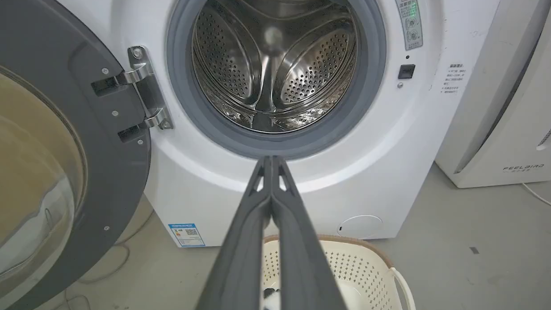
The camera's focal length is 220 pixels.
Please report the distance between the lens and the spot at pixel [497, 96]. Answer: about 568 mm
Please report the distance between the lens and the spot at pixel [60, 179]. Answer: about 231 mm
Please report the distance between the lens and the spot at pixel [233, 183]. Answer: about 484 mm
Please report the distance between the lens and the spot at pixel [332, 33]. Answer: about 650 mm
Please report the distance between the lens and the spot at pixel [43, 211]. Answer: about 222 mm
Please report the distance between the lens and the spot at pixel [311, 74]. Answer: about 727 mm
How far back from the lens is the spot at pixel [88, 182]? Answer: about 308 mm
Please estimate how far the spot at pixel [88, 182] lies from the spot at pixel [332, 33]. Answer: about 690 mm
